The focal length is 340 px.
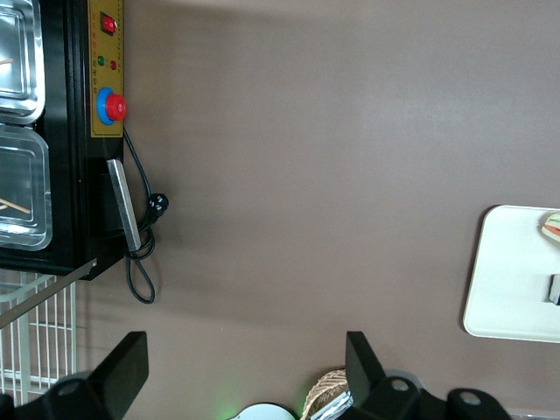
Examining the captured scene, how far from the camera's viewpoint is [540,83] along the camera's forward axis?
532 mm

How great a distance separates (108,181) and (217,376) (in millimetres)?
431

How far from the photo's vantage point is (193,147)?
1.908 feet

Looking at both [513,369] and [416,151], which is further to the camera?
[513,369]

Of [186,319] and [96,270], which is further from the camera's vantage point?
[186,319]

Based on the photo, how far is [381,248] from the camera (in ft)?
1.975

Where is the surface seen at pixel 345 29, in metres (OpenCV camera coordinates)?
(0.099, -0.291, 0.530)

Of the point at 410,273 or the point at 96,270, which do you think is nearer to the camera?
the point at 96,270

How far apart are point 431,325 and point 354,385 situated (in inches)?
23.01

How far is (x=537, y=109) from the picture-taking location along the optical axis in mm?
541

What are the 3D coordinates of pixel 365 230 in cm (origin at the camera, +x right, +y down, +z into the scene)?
(14.6, 2.8, 59.7)

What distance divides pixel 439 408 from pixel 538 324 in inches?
27.06

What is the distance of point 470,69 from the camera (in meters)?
0.533

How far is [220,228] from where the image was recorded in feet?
2.012

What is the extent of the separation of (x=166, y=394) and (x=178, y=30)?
2.251ft

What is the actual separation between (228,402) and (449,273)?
50.1 centimetres

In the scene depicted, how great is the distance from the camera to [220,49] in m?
0.547

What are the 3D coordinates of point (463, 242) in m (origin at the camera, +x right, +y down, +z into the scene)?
(0.317, 0.049, 0.592)

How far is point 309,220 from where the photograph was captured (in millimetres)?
600

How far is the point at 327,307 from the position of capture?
0.633m

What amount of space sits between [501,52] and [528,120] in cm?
11.5
